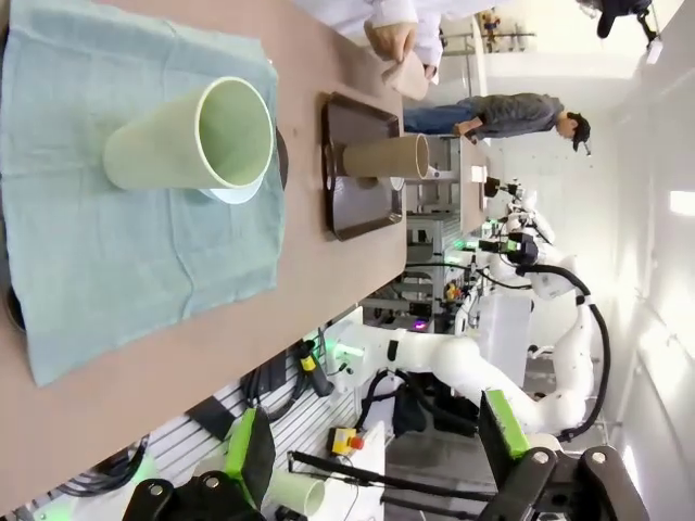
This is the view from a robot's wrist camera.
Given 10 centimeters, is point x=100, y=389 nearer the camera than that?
No

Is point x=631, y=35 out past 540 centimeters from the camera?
No

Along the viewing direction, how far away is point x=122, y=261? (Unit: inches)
14.0 inches

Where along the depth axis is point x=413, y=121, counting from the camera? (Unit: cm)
258.2 centimeters

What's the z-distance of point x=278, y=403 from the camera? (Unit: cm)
88.0 centimeters

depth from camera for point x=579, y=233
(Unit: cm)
431.7 centimeters

